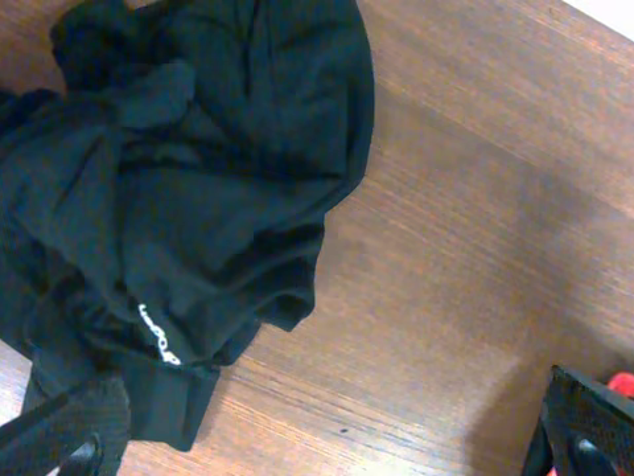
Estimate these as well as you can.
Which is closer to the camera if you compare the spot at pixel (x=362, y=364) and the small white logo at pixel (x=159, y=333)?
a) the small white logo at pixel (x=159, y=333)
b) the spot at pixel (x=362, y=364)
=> a)
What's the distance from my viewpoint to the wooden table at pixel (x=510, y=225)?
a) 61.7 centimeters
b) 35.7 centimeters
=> b)
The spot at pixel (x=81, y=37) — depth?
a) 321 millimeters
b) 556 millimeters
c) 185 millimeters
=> a)
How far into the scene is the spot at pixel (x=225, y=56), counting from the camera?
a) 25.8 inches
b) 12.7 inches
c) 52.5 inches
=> b)
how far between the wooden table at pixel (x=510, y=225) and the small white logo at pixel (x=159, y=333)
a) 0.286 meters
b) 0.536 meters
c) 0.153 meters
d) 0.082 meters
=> a)
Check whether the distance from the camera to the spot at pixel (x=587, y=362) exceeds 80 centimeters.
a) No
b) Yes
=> a)
